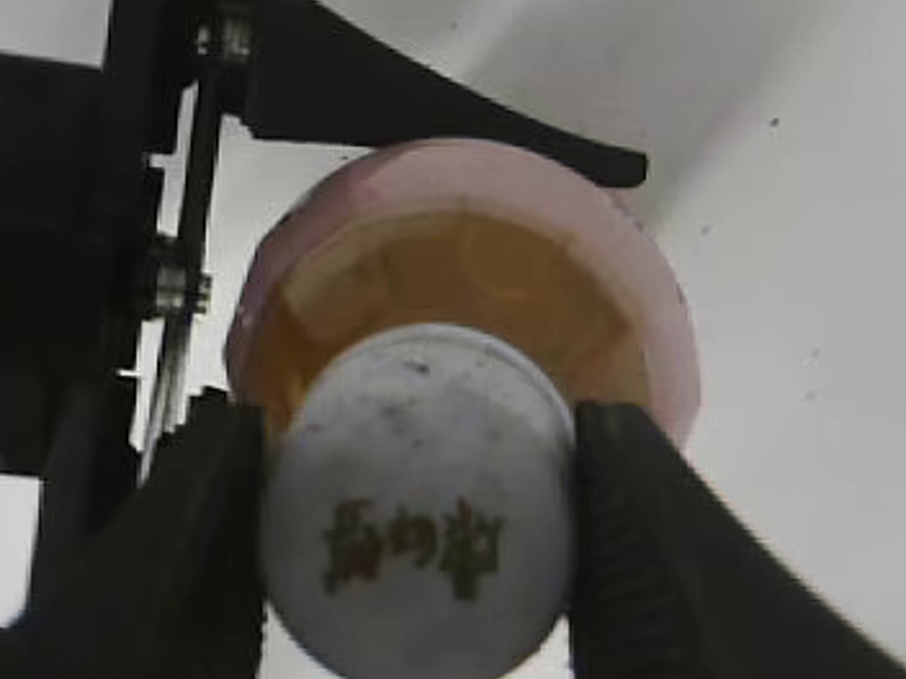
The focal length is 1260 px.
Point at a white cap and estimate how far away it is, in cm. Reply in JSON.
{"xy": [415, 533], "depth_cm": 9.4}
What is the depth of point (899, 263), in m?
0.300
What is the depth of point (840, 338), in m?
0.303
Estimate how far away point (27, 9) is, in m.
0.307
